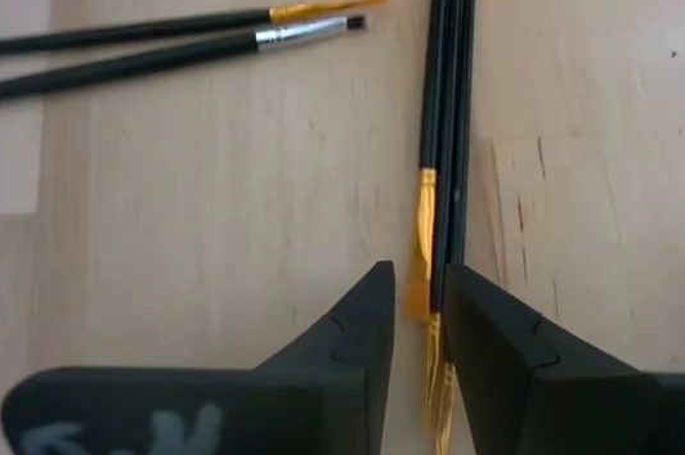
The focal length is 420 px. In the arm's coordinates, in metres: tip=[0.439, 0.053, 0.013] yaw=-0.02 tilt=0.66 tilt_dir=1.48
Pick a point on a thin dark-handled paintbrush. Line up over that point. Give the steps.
Thin dark-handled paintbrush: at (97, 40)
Where the gripper would land: (421, 305)
Offset right in the picture ≈ -0.105 m
Offset up in the picture ≈ 0.084 m
Picture right, in the arm's axes = (cos(yaw), sin(yaw)) = (cos(-0.02), sin(-0.02)) = (1.000, -0.020)
Picture up, in the arm's axes = (-sin(yaw), cos(yaw)) = (0.020, 1.000)
Move = offset right × picture right + offset up × picture up = -0.105 × (1.000, -0.020) + 0.084 × (0.020, 1.000) = (-0.103, 0.086) m
New position = tip + move = (0.439, 0.053) + (-0.103, 0.086) = (0.336, 0.139) m
Distance to move = √((-0.103)² + 0.086²) = 0.134 m
Lined up before moving (within 0.02 m)? 0.134 ≥ 0.02, so no
